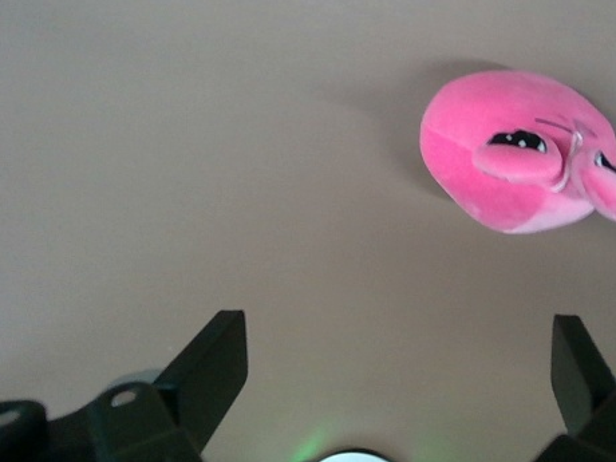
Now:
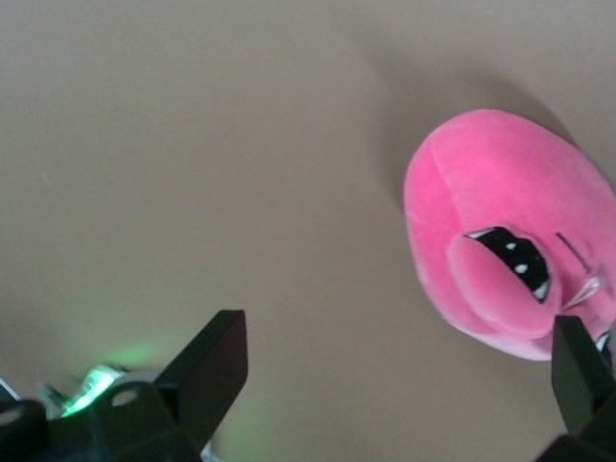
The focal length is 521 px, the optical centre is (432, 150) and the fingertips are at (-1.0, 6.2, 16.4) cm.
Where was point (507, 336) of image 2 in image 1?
[546, 200]
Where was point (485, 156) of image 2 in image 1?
[463, 106]
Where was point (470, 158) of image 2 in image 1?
[455, 113]
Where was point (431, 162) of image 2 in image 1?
[433, 134]
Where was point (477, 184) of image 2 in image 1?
[468, 123]
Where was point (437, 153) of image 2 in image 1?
[433, 126]
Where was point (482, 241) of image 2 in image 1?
[490, 144]
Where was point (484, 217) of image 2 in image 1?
[484, 138]
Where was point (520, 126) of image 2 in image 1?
[474, 78]
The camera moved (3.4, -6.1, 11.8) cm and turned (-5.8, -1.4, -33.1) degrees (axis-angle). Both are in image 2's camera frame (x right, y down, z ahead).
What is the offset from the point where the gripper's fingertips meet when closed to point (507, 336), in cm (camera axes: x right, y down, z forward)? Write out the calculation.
Match in image 1: (546, 200)
Lens distortion: small
Without the rotation = (546, 200) rotated by (5.8, 1.4, 33.1) degrees = (527, 207)
Disparity in y = 207 − 336 = -129 px
Pixels from centre = 207 − 150 = 57 px
Depth = (focal length × move down − pixels from centre × move ahead) ÷ disparity = (521 × (-6.1) − 57 × 11.8) ÷ (-129) = (-3178.1 − 672.6) ÷ (-129) = -3850.7 ÷ (-129) = 29.9 cm
Right of the camera = (x − centre x) × depth ÷ focal length = (507 − 432) × 29.9 ÷ 521 = 4.3 cm
Down from the camera = (y − centre y) × depth ÷ focal length = (336 − 150) × 29.9 ÷ 521 = 10.7 cm
Offset = (right, down, depth) − fingertips = (4.3, 10.7, 29.9) − (-1.0, 6.2, 16.4) = (5.3, 4.5, 13.5) cm
Between the fingers? no
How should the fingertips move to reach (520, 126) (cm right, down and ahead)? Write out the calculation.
Match in image 1: (474, 78)
Lens distortion: small
Without the rotation = (474, 78) rotated by (5.8, 1.4, 33.1) degrees = (535, 65)
Disparity in y = 65 − 126 = -61 px
Pixels from centre = 65 − 150 = -85 px
Depth = (focal length × move down − pixels from centre × move ahead) ÷ disparity = (521 × (-6.1) − (-85) × 11.8) ÷ (-61) = (-3178.1 − (-1003)) ÷ (-61) = -2175.1 ÷ (-61) = 35.7 cm
Right of the camera = (x − centre x) × depth ÷ focal length = (520 − 432) × 35.7 ÷ 521 = 6.0 cm
Down from the camera = (y − centre y) × depth ÷ focal length = (126 − 150) × 35.7 ÷ 521 = -1.6 cm
Offset = (right, down, depth) − fingertips = (6.0, -1.6, 35.7) − (-1.0, 6.2, 16.4) = (7.0, -7.8, 19.3) cm
Between the fingers? no
